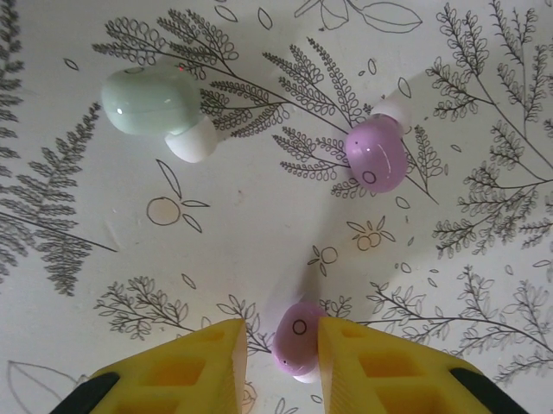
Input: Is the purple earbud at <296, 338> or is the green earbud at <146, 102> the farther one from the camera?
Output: The purple earbud
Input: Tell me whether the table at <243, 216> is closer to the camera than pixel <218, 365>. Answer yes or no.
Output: No
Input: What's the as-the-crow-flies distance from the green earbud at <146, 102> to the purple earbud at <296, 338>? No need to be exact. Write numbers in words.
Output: Seven centimetres
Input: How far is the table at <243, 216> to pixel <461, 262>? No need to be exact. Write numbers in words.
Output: Nine centimetres
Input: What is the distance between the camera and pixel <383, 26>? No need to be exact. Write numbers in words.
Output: Ten centimetres
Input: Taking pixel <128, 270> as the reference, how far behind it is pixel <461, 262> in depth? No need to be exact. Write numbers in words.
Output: Three centimetres
